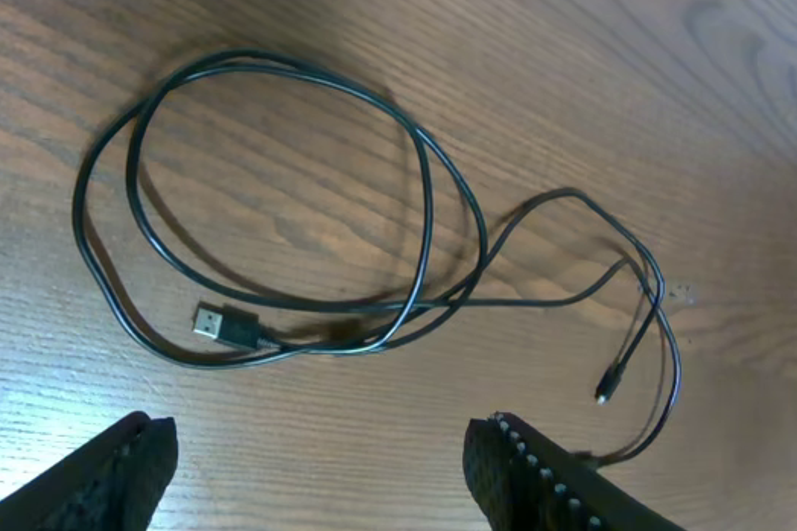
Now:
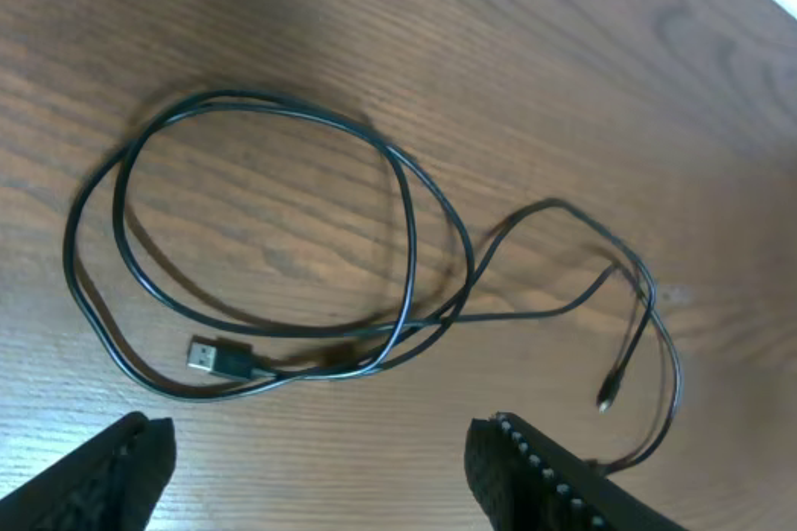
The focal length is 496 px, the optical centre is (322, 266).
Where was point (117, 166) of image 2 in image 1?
[133, 122]
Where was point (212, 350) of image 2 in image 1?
[218, 317]
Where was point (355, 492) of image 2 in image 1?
[352, 468]
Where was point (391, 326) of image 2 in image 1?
[399, 305]
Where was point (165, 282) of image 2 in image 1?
[174, 244]
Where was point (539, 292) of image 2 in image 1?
[547, 281]
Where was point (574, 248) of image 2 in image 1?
[585, 240]
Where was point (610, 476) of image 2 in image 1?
[603, 470]
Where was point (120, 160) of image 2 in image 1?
[136, 115]
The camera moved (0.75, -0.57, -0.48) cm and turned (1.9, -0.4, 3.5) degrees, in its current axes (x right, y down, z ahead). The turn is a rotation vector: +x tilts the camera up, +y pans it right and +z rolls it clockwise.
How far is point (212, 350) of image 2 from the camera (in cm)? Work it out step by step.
Same point in image 1: (218, 317)
Lens distortion: small
Without the rotation = (218, 317) rotated by (-1.9, 0.4, -3.5) degrees = (225, 340)
Parallax in x = 225 - 212 = 13 px
Pixels from centre = 225 - 322 = -97 px
Depth = (focal length * move right - pixels from centre * move ahead) / parallax = (496 * 0.75 - (-97) * (-0.48)) / 13 = (372 - 46.56) / 13 = 325.44 / 13 = 25.0 cm
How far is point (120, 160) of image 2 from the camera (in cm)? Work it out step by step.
Same point in image 1: (136, 115)
Lens distortion: small
Without the rotation = (136, 115) rotated by (-1.9, 0.4, -3.5) degrees = (133, 145)
Parallax in y = 145 - 160 = -15 px
Pixels from centre = 145 - 266 = -121 px
Depth = (focal length * move down - pixels from centre * move ahead) / parallax = (496 * (-0.57) - (-121) * (-0.48)) / (-15) = (-282.72 - 58.08) / (-15) = -340.8 / (-15) = 22.7 cm
